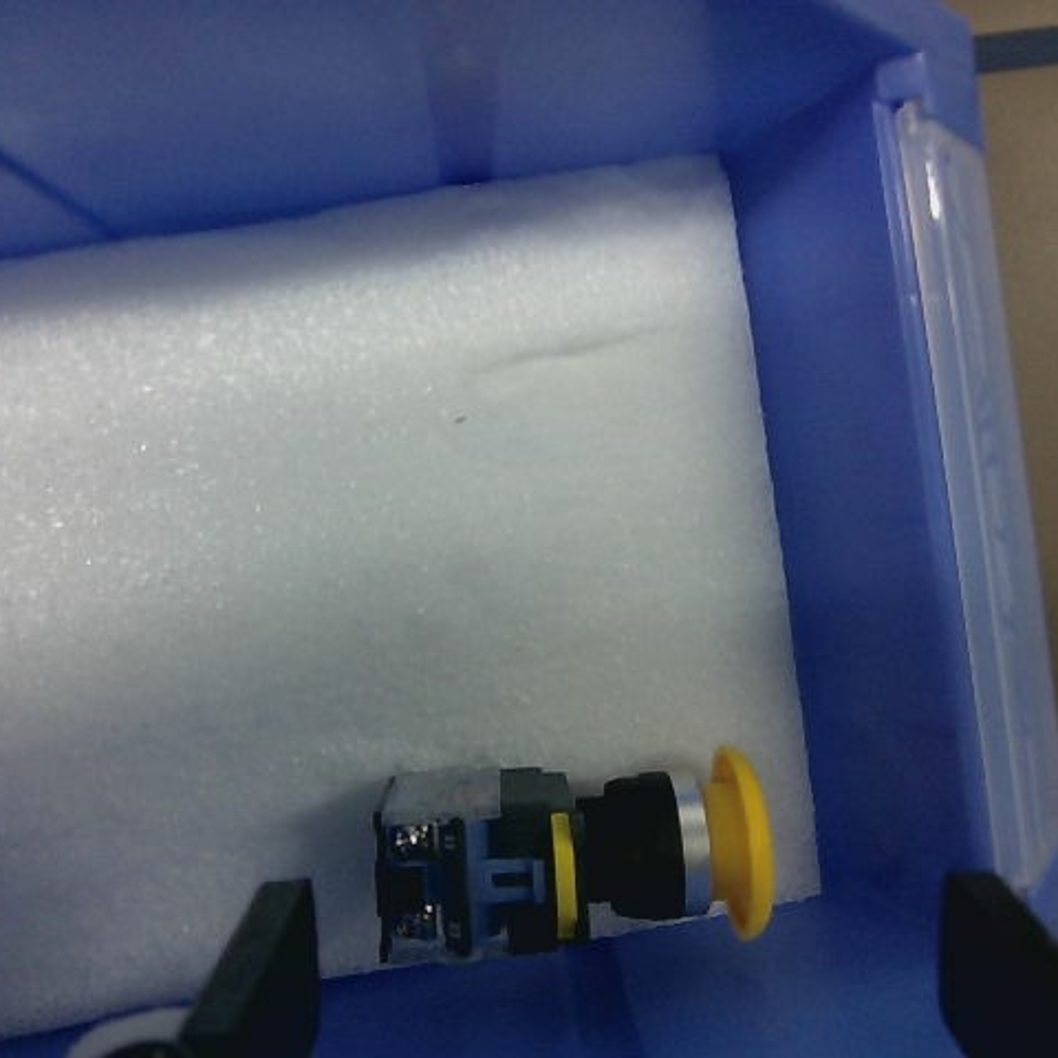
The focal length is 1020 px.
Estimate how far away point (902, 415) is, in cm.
19.9
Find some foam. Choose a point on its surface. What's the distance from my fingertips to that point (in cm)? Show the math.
Where the fingertips would meet: at (618, 899), depth ≈ 16.0 cm
Foam: at (232, 527), depth ≈ 22.4 cm
Forward = object depth - fingertip depth = 22.4 - 16.0 = 6.4 cm
Right of the fingertips ≈ -8.0 cm
Down from the fingertips ≈ -5.9 cm
Total distance = sqrt(forward^2 + right^2 + down^2) = sqrt(6.4^2 + (-8.0)^2 + (-5.9)^2) = 11.8 cm
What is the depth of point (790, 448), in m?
0.23
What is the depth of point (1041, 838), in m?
0.21
